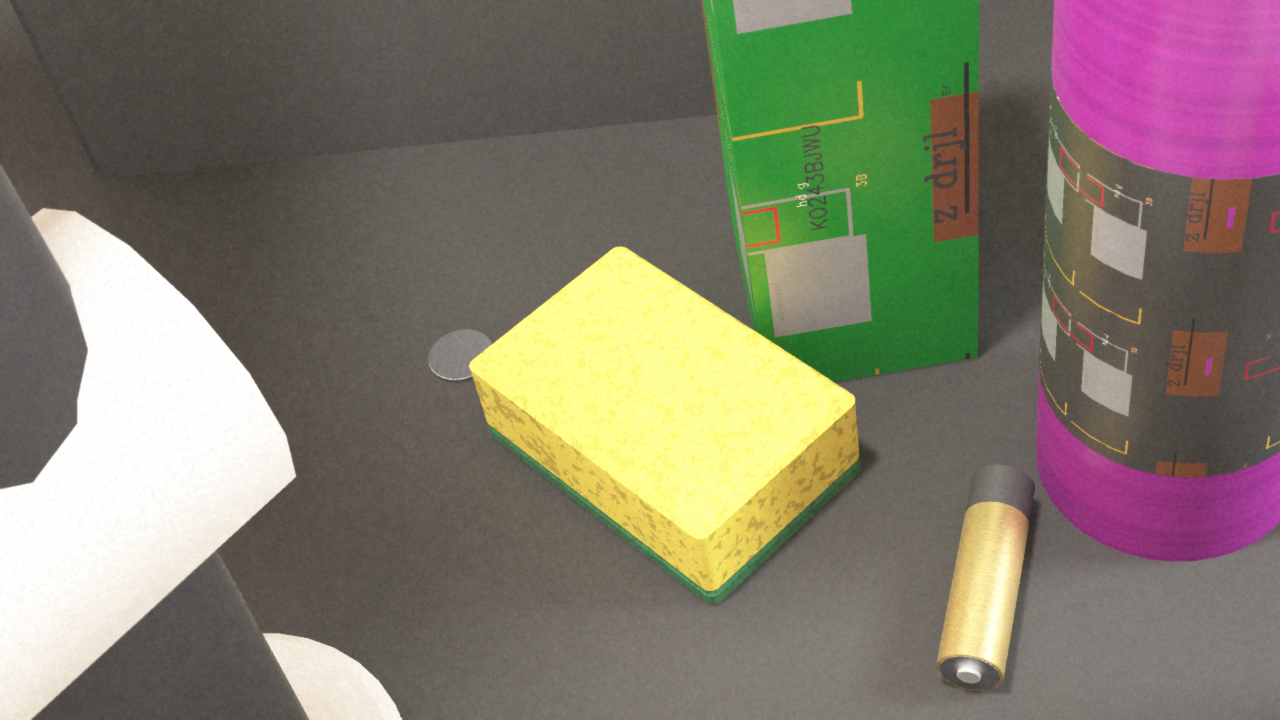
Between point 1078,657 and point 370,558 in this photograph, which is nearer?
point 1078,657

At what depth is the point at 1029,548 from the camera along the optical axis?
0.526 meters

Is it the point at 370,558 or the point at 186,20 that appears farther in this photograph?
the point at 186,20

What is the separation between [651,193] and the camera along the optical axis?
2.115 feet

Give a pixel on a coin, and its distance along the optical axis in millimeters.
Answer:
[457, 354], 604 millimeters

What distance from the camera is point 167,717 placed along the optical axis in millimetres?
395

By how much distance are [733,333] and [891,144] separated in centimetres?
8.0

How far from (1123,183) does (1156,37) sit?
4.5 cm

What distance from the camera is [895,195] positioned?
1.697 feet

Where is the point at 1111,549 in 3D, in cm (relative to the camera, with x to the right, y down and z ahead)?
(13.5, 5.4, 52.2)

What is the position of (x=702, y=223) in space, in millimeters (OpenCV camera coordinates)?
(22, -47, 631)

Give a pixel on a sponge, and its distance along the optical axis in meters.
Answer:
(669, 421), 0.529 meters

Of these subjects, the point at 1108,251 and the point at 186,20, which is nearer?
the point at 1108,251

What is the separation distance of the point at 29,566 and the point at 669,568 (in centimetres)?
23.4

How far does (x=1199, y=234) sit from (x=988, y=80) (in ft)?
0.824

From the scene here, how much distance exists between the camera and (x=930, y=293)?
54.9cm

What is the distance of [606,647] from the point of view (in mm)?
524

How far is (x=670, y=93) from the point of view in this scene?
0.659 meters

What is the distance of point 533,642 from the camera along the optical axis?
528 millimetres
